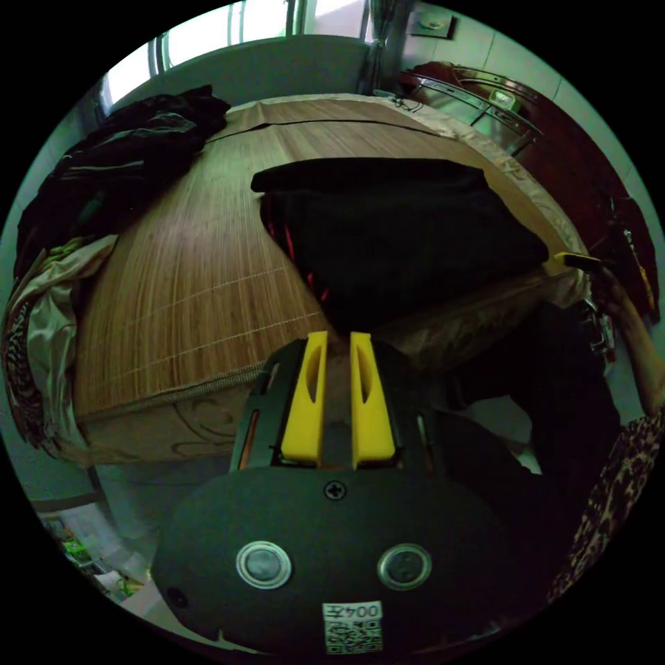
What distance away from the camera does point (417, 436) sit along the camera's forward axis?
65mm

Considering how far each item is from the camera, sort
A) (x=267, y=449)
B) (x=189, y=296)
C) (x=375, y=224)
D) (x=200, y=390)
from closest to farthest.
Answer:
(x=267, y=449) < (x=200, y=390) < (x=189, y=296) < (x=375, y=224)

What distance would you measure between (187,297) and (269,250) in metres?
0.107

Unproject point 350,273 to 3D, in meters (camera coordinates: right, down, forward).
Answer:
(0.017, -0.062, 0.181)

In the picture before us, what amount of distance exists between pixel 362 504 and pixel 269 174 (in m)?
0.341

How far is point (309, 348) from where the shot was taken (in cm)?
10.5

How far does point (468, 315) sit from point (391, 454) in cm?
20.7

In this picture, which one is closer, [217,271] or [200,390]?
[200,390]

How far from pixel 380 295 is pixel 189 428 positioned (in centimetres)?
24.5

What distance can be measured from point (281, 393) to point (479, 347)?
31.6cm

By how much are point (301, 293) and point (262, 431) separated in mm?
145

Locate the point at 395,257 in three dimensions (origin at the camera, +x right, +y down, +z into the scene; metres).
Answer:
(0.066, -0.086, 0.193)

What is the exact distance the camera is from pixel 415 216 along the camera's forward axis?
0.221 m

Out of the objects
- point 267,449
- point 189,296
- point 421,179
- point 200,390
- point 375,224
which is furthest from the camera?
point 421,179

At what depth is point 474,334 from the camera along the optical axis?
219mm

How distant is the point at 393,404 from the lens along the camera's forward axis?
7.7 cm

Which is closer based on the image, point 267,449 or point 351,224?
point 267,449

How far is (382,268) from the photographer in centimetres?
18.6

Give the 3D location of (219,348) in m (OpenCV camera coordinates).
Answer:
(-0.106, 0.009, 0.163)

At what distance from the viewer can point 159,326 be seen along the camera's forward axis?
0.164 m

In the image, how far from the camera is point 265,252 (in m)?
0.201

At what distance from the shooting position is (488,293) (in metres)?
0.202

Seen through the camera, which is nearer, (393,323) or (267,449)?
(267,449)
